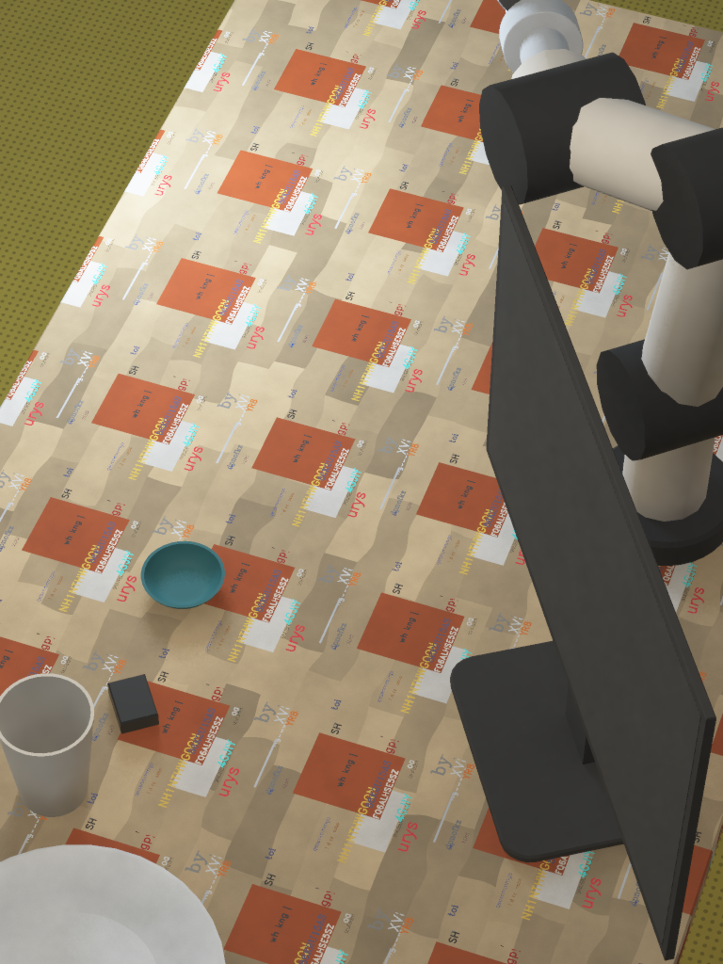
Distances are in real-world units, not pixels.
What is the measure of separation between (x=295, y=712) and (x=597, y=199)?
0.716 meters

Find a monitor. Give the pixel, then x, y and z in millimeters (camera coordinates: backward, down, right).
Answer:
(618, 647), at (-2310, 131, 204)

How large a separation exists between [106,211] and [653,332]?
1605 millimetres

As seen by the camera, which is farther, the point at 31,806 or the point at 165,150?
the point at 165,150

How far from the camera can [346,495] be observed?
2771mm

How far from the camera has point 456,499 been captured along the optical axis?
2.769 metres

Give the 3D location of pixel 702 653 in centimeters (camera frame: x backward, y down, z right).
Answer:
(-265.6, 15.7, 31.1)

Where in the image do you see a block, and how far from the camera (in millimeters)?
(133,703), 2596 millimeters

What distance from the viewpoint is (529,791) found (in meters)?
2.549

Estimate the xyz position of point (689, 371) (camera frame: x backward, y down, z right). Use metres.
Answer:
(-2.526, -0.096, 0.285)

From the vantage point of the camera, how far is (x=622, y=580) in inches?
88.75

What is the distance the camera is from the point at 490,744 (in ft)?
8.465

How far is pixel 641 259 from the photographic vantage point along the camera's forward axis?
297.0 cm

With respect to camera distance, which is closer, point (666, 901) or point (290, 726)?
point (666, 901)

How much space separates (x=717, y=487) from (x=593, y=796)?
0.356m

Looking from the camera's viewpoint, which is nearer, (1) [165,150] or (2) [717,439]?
(2) [717,439]

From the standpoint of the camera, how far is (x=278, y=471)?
279.0 cm

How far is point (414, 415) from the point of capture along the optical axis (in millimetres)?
2835

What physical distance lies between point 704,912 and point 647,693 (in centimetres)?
111.8
